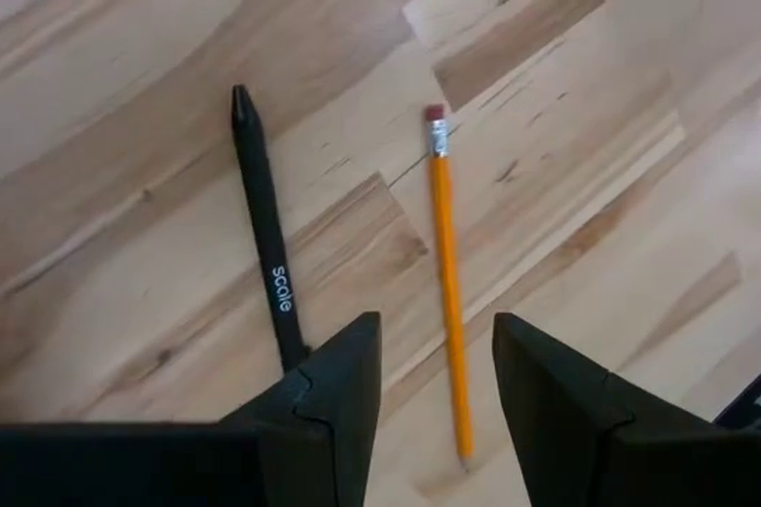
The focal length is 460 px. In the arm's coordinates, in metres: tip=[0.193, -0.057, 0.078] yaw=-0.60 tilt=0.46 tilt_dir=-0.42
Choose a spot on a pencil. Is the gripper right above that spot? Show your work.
Pencil: at (448, 282)
Spot straight below the gripper: (336, 255)
Offset right in the image ~ 0.050 m
Offset up in the image ~ -0.018 m
Image right, in the arm's axes = (cos(yaw), sin(yaw)) = (cos(-0.60), sin(-0.60)) = (0.825, -0.565)
Image up, in the arm's axes = (-sin(yaw), cos(yaw)) = (0.565, 0.825)
Move = offset right * image right + offset up * image up = 0.050 * (0.825, -0.565) + (-0.018) * (0.565, 0.825) = (0.031, -0.043) m
New position = tip + move = (0.193, -0.057) + (0.031, -0.043) = (0.224, -0.100) m
Distance to move = sqrt(0.031**2 + (-0.043)**2) = 0.053 m
Lined up (within 0.02 m)? 0.053 >= 0.02, so no
